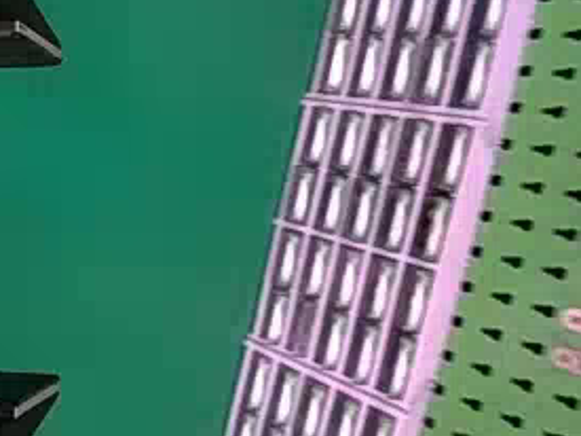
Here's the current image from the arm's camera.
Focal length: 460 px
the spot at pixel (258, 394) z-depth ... 0.61 meters
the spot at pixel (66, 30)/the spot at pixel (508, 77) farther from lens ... the spot at pixel (508, 77)
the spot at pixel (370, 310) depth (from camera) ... 0.54 meters
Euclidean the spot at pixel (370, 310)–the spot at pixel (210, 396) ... 0.24 meters
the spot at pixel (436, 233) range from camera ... 0.51 meters
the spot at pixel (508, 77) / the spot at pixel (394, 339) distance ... 0.34 meters
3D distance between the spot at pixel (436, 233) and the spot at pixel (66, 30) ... 0.40 meters
